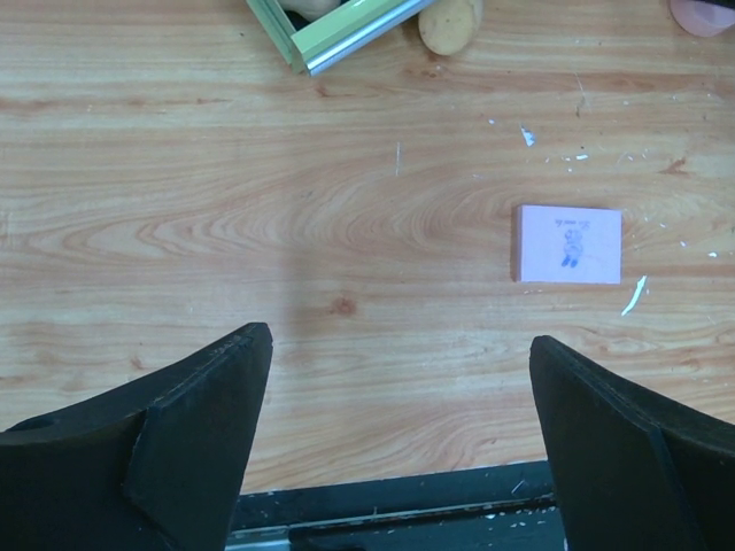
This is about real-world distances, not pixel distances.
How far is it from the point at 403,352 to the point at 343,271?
0.067 m

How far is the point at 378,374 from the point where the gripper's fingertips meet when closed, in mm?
183

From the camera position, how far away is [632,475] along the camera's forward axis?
0.079 meters

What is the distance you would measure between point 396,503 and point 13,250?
0.287 meters

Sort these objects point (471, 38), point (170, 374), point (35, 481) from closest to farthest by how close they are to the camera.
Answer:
point (35, 481)
point (170, 374)
point (471, 38)

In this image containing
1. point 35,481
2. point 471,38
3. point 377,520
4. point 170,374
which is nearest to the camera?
point 35,481

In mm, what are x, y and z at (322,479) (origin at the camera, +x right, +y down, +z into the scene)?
(-29, 132, 321)

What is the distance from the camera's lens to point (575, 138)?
342 mm

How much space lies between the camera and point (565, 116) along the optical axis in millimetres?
342

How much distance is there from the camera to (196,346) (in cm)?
31.7

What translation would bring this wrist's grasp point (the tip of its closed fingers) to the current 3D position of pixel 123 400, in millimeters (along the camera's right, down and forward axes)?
(-53, 2, -58)

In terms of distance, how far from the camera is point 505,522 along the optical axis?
33.2 cm

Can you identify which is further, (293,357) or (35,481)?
(293,357)

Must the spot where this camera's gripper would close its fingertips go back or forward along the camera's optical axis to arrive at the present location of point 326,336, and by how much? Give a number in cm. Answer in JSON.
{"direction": "forward", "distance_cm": 17.5}

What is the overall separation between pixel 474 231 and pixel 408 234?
4.6cm

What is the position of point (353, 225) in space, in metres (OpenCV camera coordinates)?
(-0.009, -0.033, 0.327)

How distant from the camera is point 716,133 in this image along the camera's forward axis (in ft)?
1.155

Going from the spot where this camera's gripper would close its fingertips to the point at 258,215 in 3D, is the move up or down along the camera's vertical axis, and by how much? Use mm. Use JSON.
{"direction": "up", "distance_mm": 58}

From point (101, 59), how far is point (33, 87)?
43 millimetres

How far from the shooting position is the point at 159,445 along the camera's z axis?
3.37 inches

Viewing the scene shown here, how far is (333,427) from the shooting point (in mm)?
323

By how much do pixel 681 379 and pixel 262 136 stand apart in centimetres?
34.0

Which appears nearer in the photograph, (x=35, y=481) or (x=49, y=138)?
(x=35, y=481)

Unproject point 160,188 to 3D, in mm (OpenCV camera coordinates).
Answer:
(-128, -54, 317)

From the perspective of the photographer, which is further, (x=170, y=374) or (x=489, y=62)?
(x=489, y=62)

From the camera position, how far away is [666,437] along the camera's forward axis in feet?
0.234

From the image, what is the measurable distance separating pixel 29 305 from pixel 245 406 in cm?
24.8
